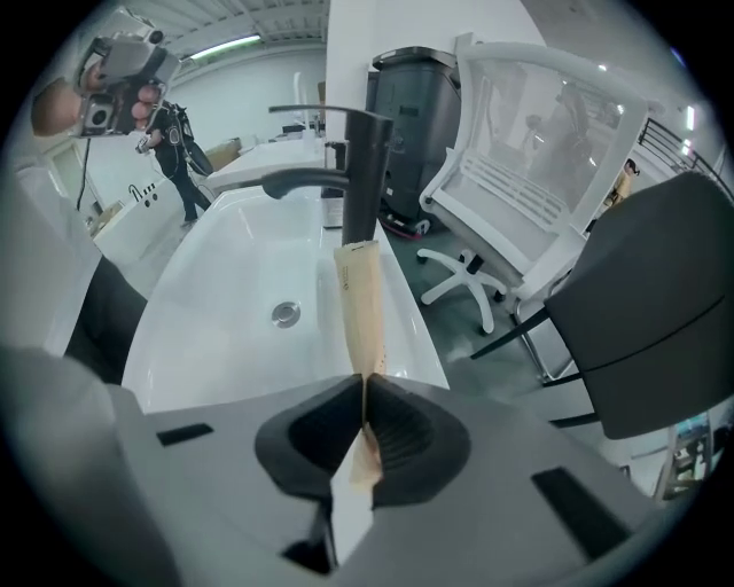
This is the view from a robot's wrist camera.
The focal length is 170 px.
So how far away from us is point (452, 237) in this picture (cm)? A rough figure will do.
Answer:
110 cm.
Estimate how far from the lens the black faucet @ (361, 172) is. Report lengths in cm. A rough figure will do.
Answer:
14 cm.
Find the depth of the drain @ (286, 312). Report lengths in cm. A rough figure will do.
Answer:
33 cm.
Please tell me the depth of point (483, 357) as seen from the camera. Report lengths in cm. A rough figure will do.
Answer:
62 cm.
